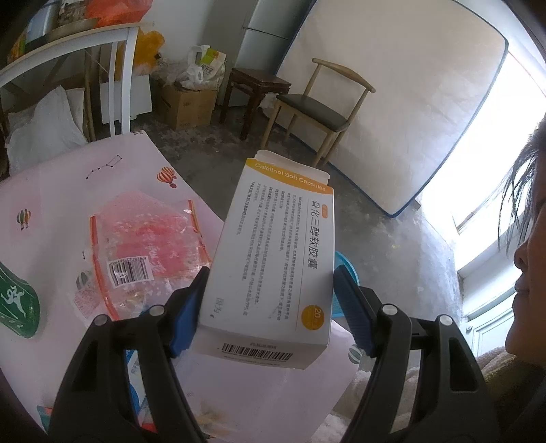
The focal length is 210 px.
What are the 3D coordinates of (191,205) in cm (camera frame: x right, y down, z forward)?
(-10.7, -1.5, 26.0)

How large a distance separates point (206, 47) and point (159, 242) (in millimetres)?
1892

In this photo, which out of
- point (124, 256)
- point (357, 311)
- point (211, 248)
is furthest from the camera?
point (211, 248)

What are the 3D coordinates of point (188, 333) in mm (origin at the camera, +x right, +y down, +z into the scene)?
(-37, 51, 76)

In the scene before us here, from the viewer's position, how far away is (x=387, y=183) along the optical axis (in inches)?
52.45

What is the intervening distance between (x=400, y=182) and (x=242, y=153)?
1103 millimetres

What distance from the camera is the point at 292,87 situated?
1483 millimetres

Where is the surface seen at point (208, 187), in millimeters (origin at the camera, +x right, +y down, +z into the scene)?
(-327, -150, 1008)

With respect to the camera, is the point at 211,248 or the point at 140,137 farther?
the point at 140,137

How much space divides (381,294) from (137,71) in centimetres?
205.5

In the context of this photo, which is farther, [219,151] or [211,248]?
[219,151]

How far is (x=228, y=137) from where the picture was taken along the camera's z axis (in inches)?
53.48

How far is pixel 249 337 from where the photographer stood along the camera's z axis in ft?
0.28

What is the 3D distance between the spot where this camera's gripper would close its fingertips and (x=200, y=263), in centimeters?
12.2

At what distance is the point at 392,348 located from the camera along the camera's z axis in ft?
0.17

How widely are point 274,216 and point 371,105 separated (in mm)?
1459

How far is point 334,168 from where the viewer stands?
5.032ft

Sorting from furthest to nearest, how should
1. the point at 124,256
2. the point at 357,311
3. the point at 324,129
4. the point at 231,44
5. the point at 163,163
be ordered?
the point at 231,44 > the point at 324,129 > the point at 163,163 > the point at 124,256 > the point at 357,311

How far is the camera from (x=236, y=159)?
1.23 m

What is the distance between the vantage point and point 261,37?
1210mm

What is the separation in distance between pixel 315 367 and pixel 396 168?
1.42 meters

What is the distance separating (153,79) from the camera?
3.683ft

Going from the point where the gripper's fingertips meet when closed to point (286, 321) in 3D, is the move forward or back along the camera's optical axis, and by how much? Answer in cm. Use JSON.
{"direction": "back", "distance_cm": 3.8}

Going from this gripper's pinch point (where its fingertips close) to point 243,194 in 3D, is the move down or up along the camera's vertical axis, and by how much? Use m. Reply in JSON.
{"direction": "up", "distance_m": 0.048}

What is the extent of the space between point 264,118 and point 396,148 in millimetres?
1122

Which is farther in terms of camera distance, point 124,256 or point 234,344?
point 124,256

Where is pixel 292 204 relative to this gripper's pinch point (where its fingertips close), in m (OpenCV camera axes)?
(0.012, -0.043, 0.003)
